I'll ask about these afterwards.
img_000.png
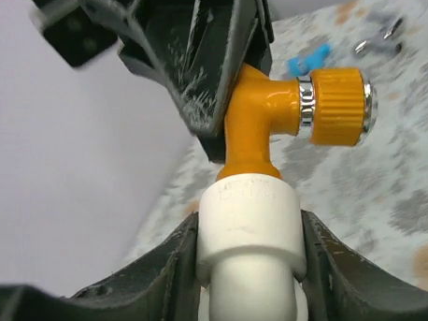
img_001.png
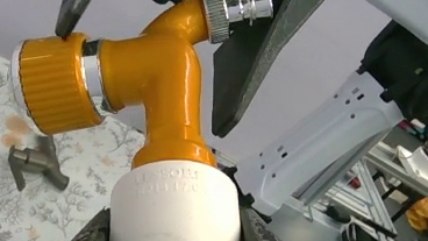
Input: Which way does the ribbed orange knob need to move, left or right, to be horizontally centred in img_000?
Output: left
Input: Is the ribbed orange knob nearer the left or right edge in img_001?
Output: left
